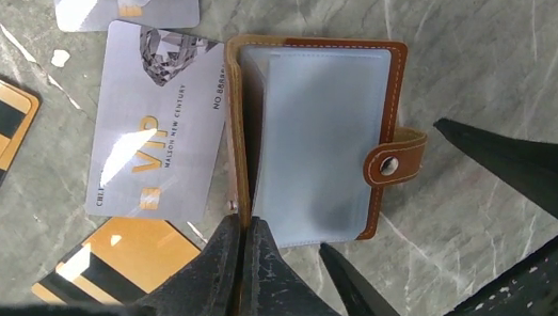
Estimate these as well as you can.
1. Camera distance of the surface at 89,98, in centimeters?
18.9 cm
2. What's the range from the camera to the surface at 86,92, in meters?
0.188 m
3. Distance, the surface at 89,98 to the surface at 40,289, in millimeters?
98 mm
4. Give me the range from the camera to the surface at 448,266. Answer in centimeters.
27.9 cm
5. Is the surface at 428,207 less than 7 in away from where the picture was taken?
no
